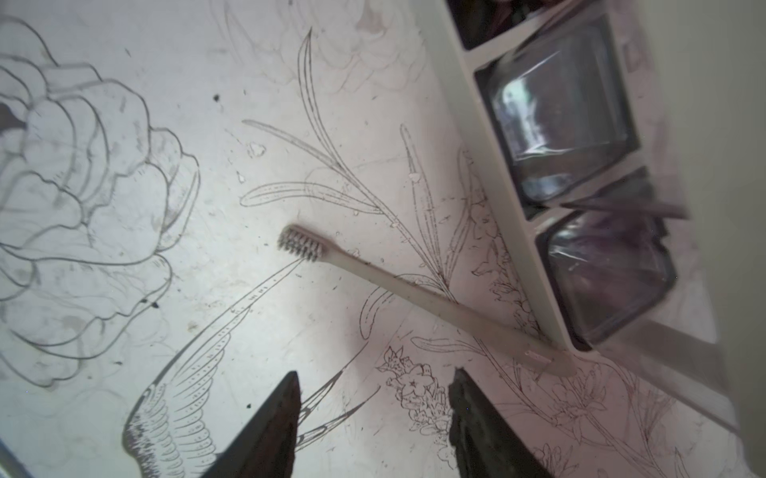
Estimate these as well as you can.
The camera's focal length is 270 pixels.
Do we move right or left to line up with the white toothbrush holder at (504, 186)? right
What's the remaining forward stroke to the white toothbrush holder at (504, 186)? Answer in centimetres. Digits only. 6.1
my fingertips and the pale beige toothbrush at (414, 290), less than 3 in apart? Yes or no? yes
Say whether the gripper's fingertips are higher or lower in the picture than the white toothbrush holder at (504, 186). lower
